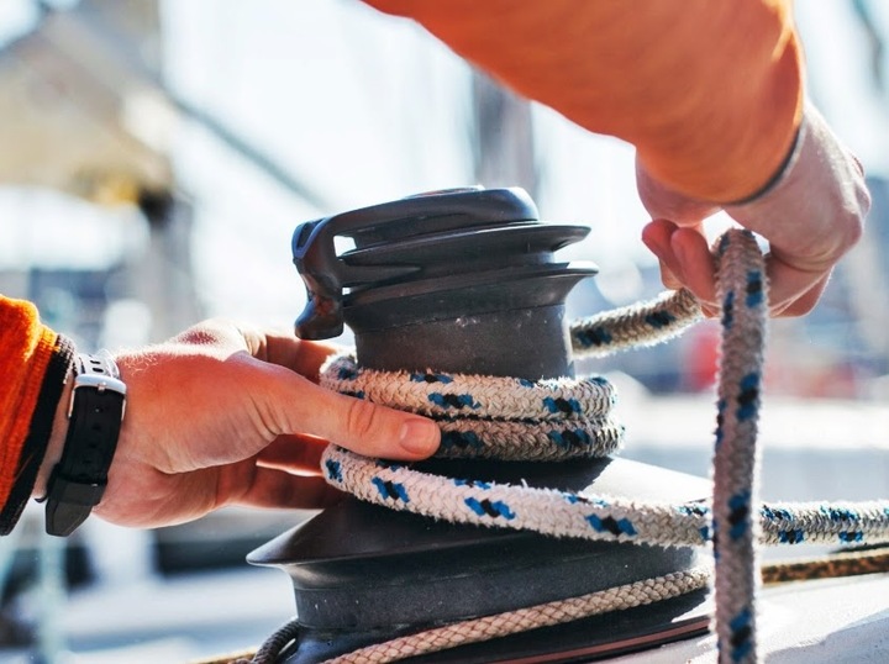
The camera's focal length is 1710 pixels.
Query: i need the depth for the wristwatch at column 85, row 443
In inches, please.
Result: Looks like 25.3 in.
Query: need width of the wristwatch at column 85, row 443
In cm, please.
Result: About 1.9 cm, judging by the image.
